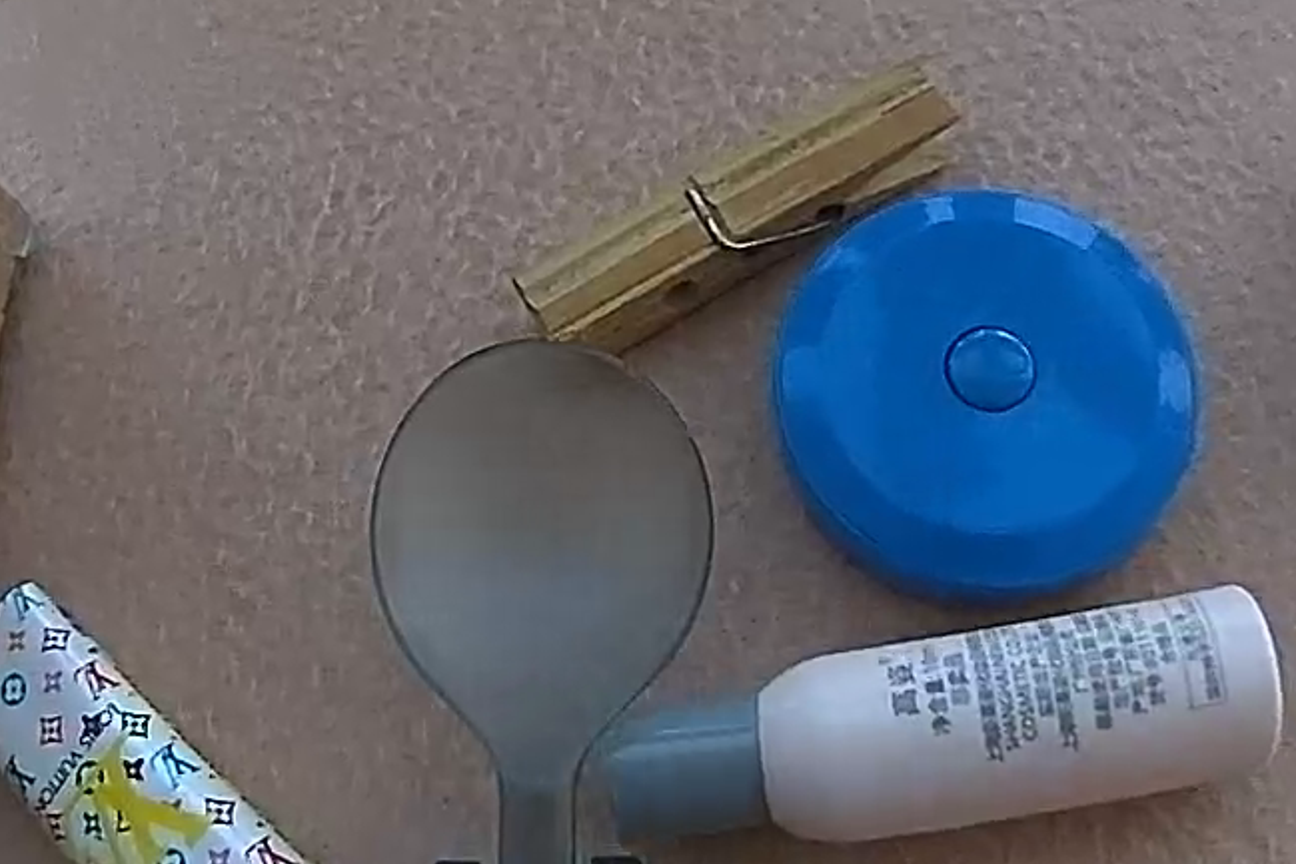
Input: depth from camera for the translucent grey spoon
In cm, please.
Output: 14 cm
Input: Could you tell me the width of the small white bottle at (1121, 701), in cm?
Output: 2 cm
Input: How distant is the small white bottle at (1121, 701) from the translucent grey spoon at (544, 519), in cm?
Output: 7 cm
